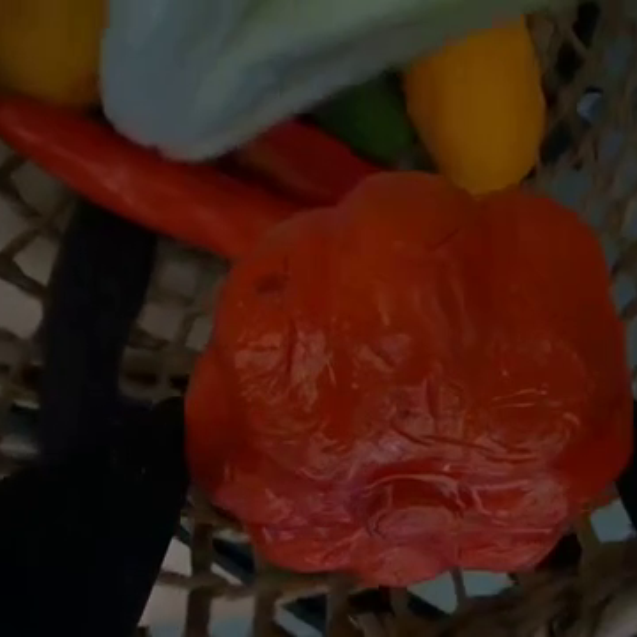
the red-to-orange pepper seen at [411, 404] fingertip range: 0.9 in
